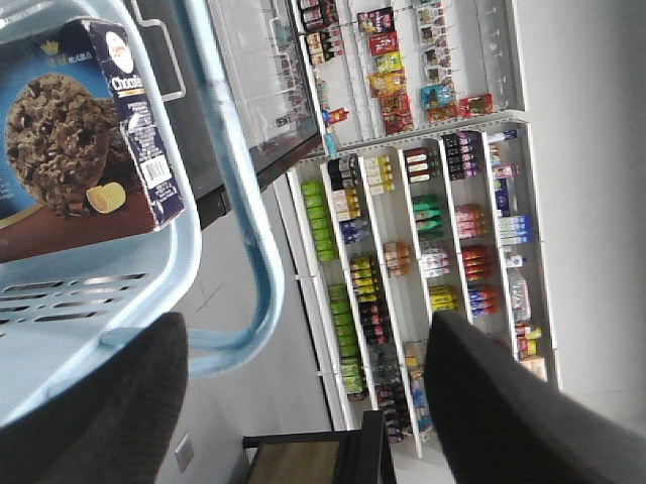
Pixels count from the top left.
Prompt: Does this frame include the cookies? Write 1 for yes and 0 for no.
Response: 1

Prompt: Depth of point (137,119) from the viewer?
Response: 11.4 in

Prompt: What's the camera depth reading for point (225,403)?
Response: 100.8 in

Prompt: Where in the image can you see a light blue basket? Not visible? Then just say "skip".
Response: (167,266)

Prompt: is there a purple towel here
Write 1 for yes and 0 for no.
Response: 0

